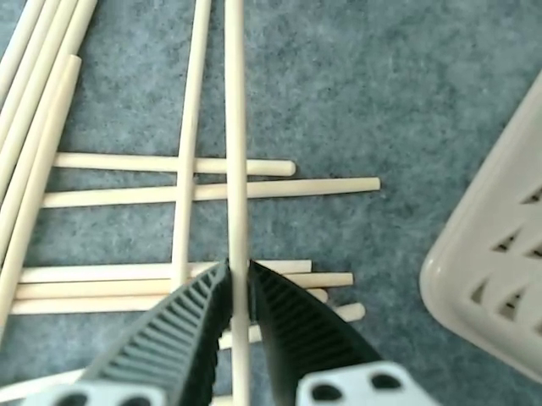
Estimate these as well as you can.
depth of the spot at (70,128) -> about 0.145 meters
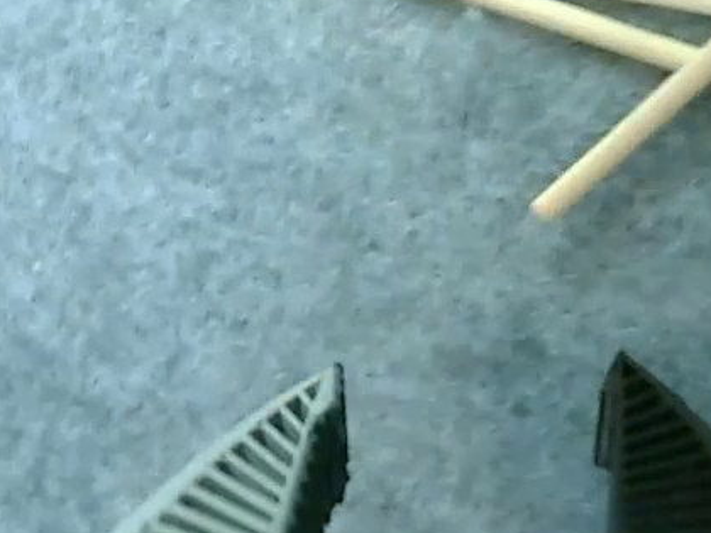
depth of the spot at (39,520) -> about 0.177 meters
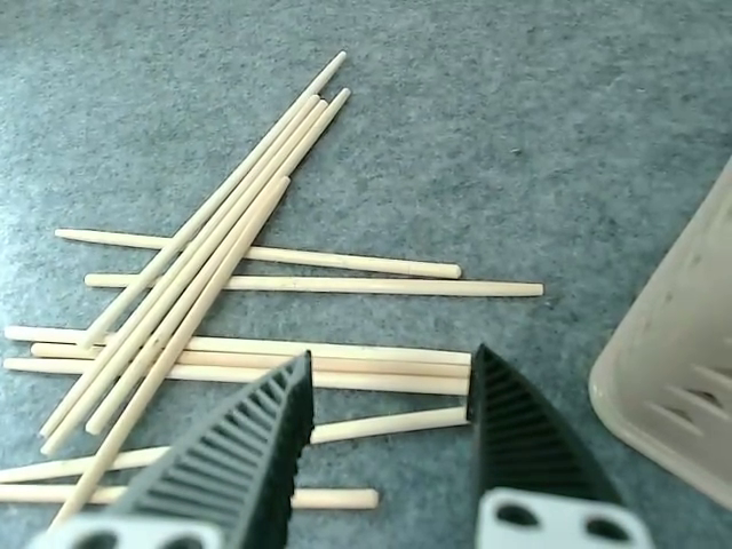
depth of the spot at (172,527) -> about 0.074 meters
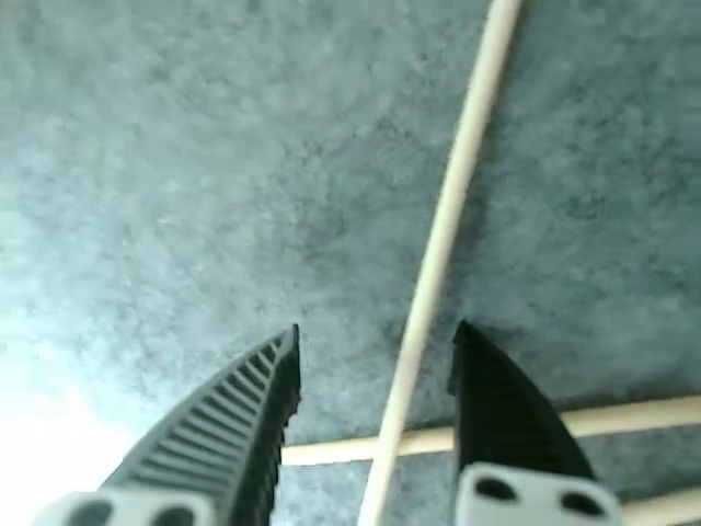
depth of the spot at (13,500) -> about 0.200 meters
